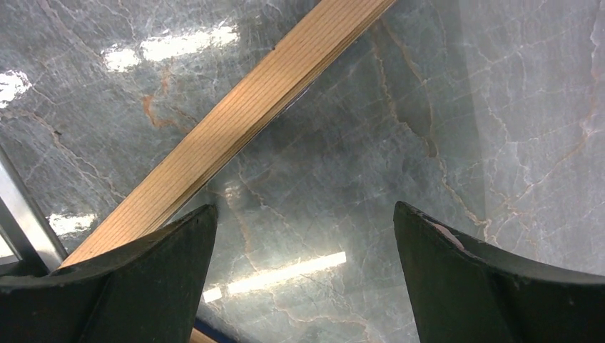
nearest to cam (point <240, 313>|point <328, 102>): point <328, 102>
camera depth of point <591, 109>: 0.15 m
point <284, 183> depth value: 0.15 m
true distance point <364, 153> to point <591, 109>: 0.11 m
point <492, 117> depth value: 0.15 m
